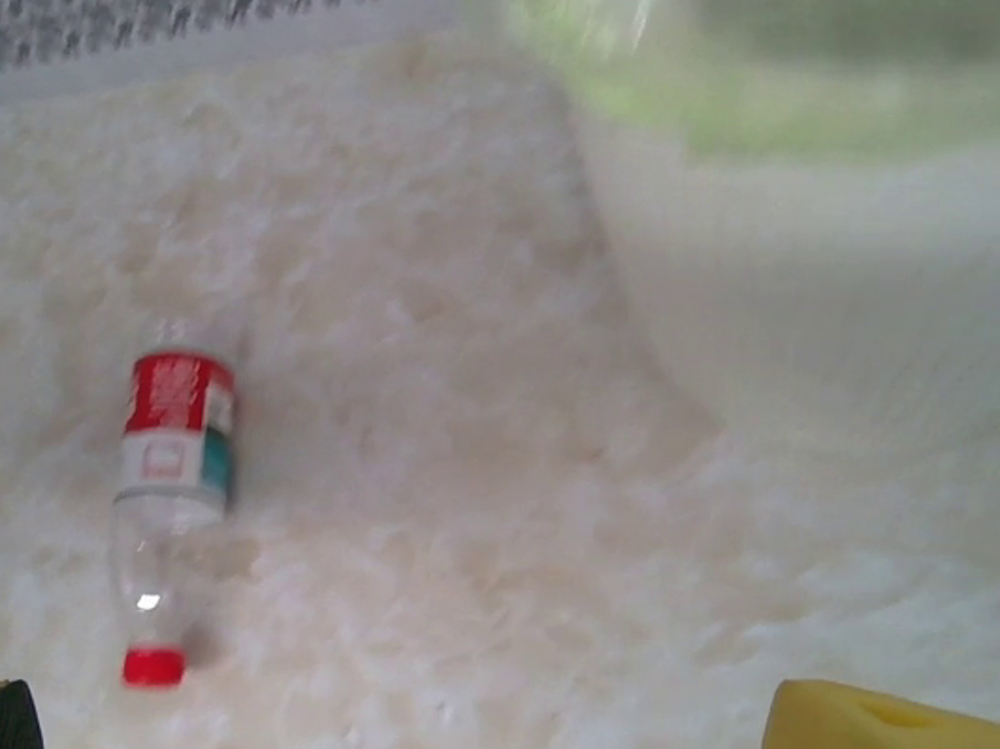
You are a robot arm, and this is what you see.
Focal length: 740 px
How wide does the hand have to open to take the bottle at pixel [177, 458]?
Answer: about 0.06 m
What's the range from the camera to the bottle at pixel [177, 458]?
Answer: about 0.42 m
